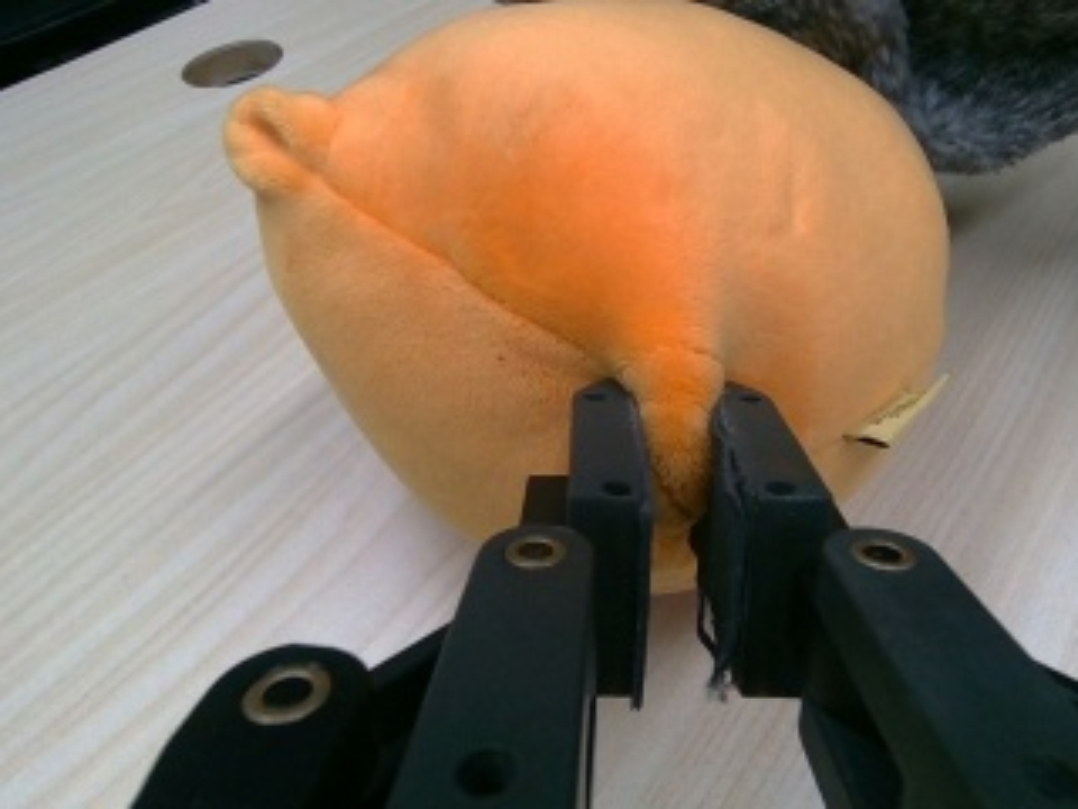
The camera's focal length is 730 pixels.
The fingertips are 64 millimeters off the table.
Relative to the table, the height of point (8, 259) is 0 millimeters.
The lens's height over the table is 157 millimeters.
